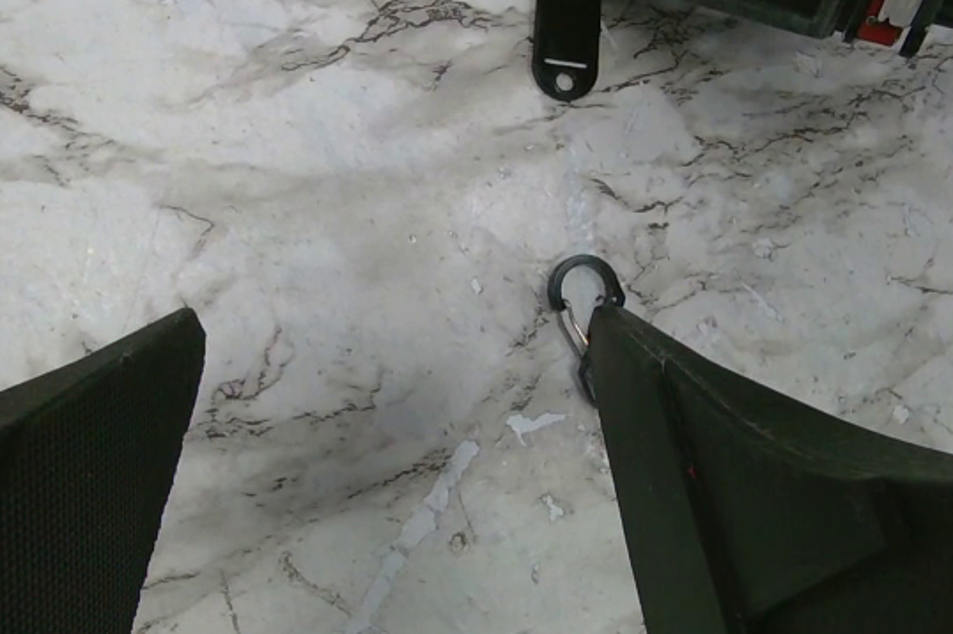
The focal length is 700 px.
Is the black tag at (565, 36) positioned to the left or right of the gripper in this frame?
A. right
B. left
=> A. right
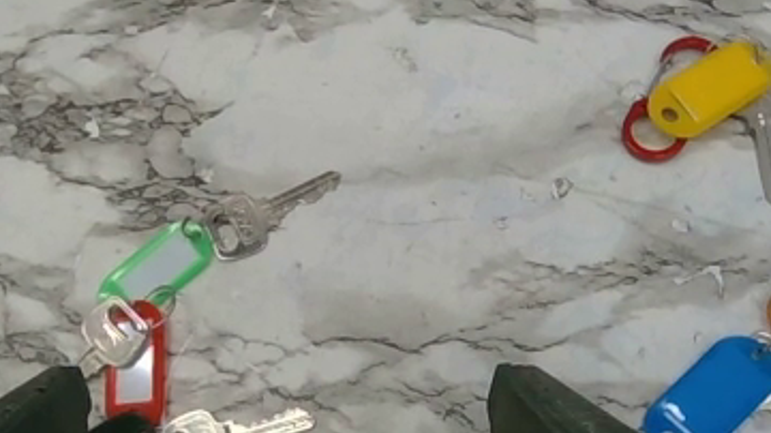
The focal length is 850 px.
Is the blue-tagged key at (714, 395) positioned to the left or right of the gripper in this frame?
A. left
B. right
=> B. right
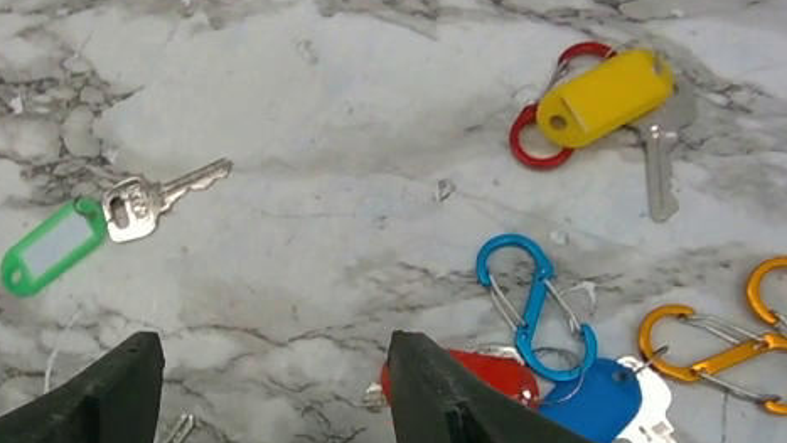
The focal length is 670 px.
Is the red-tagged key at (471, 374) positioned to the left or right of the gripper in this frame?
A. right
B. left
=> A. right
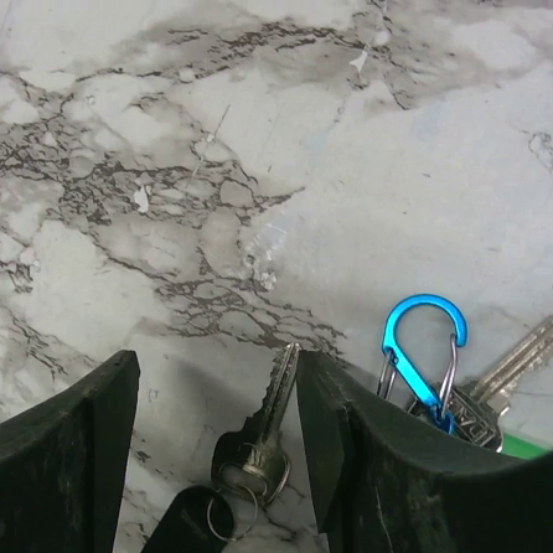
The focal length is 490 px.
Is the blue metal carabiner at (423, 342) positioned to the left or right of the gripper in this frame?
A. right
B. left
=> A. right
